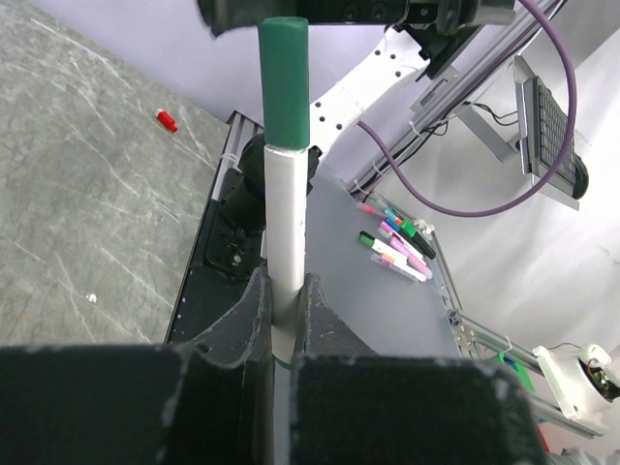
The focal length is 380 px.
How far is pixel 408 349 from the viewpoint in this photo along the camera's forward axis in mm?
586

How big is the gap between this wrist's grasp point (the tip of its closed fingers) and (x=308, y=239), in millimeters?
453

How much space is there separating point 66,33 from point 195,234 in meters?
0.383

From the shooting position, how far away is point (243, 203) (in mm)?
479

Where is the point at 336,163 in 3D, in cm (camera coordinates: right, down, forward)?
(5.9, -15.2, 80.5)

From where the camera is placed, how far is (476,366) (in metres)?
0.033

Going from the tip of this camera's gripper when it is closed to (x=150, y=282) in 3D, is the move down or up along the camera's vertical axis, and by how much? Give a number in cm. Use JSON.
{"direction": "down", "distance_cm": 3.0}

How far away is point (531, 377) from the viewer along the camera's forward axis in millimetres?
808

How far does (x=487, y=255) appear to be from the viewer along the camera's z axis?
112.7 cm

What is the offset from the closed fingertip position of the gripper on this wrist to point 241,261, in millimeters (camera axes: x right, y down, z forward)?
(-77, 15, 321)

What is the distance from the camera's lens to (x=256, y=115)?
73.2cm

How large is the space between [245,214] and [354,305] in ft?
0.707

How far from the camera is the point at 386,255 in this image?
70.9 centimetres

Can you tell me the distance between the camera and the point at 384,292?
646 mm

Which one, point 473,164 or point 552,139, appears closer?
point 552,139

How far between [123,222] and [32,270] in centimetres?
10.6

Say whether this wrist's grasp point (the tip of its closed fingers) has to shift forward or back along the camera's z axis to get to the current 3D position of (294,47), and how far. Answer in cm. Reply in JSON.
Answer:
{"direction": "back", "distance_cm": 6.4}

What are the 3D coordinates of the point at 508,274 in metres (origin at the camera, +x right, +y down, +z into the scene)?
(0.628, 0.125, 1.188)

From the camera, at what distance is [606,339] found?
1.461 m

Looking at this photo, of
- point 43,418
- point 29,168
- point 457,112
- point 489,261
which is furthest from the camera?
point 489,261

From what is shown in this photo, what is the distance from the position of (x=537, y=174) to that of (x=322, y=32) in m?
0.409

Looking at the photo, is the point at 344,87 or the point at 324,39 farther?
the point at 324,39

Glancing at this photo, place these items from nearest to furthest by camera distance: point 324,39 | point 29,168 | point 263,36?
point 263,36
point 29,168
point 324,39

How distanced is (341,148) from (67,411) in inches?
30.73

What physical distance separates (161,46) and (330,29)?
289mm

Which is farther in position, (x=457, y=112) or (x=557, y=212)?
(x=557, y=212)

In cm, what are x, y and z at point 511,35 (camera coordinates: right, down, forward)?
(32.8, -32.4, 60.9)
